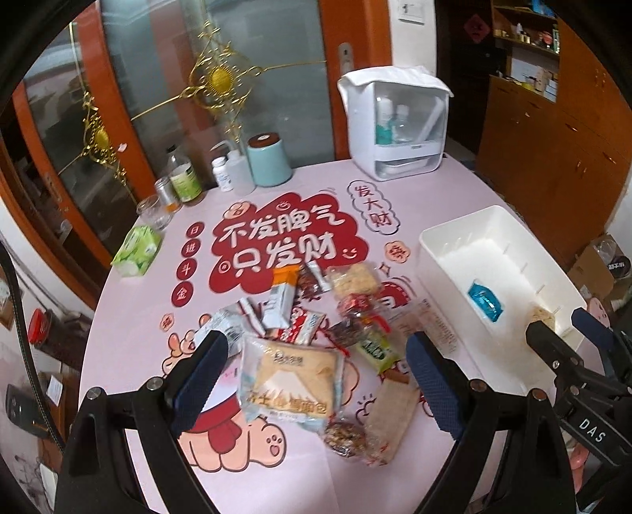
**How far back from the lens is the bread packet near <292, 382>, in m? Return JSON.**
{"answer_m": 0.288}

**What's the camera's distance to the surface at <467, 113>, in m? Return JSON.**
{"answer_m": 2.023}

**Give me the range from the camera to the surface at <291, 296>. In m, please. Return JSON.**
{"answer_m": 0.390}

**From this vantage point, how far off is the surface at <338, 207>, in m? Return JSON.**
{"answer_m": 0.557}

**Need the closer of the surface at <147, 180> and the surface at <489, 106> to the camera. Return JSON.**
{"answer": "surface at <147, 180>"}

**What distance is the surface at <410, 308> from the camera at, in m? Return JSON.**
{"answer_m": 0.328}

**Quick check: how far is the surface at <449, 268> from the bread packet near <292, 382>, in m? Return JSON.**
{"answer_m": 0.338}

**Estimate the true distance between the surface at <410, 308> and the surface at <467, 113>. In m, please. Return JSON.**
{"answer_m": 3.050}

